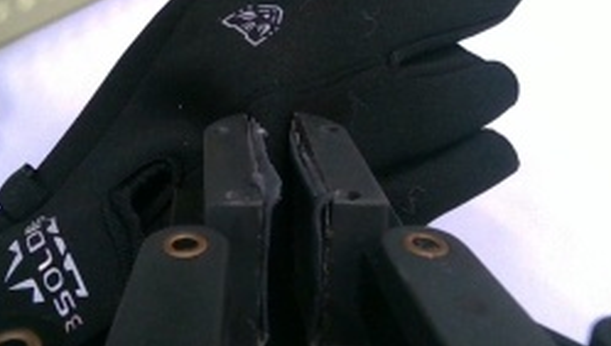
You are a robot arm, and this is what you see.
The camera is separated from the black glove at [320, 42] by 0.117 meters.
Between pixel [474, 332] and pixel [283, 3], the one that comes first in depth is pixel [474, 332].
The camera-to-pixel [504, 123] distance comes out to 0.268 meters.
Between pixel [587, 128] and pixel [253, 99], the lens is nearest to pixel [253, 99].
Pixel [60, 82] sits 0.253 meters from the camera.
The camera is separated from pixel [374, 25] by 0.123 meters.
